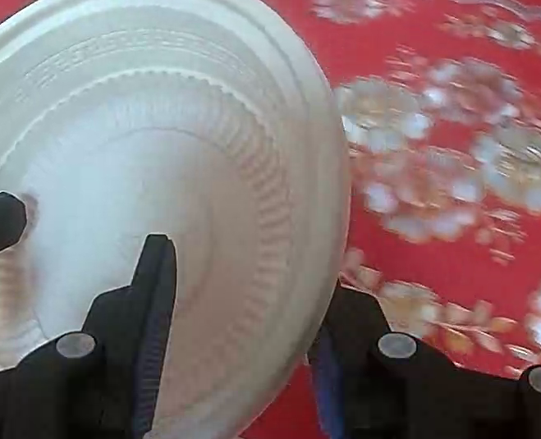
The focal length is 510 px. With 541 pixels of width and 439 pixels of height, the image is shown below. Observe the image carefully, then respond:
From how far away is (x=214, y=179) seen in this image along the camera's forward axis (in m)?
0.152

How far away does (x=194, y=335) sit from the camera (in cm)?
13.9

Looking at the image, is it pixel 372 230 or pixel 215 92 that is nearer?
pixel 215 92

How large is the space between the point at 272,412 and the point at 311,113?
0.146 m

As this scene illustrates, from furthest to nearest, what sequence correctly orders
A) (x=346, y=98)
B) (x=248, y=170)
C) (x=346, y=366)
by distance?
(x=346, y=98), (x=248, y=170), (x=346, y=366)

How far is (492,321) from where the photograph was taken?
21.1cm

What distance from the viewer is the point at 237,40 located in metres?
0.131

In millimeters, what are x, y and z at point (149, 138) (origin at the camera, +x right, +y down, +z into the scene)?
(-39, -26, 161)

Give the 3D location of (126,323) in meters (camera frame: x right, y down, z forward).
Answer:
(-0.027, 0.021, 0.093)

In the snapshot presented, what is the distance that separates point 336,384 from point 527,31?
297 mm

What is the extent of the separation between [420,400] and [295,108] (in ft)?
0.235

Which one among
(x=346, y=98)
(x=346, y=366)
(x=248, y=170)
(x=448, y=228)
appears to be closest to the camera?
(x=346, y=366)

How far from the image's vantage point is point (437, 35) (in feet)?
0.981

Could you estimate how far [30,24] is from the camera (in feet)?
0.474

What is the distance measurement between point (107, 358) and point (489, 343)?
6.97 inches

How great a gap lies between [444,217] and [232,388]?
0.559 feet

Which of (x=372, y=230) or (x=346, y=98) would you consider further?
(x=346, y=98)

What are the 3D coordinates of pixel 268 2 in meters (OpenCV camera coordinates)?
(0.000, -0.157, 0.343)

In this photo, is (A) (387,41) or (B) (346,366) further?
(A) (387,41)

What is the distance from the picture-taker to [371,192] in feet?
0.833

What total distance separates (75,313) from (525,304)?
0.614 feet

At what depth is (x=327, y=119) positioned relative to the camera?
0.112 meters

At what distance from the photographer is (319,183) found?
108mm
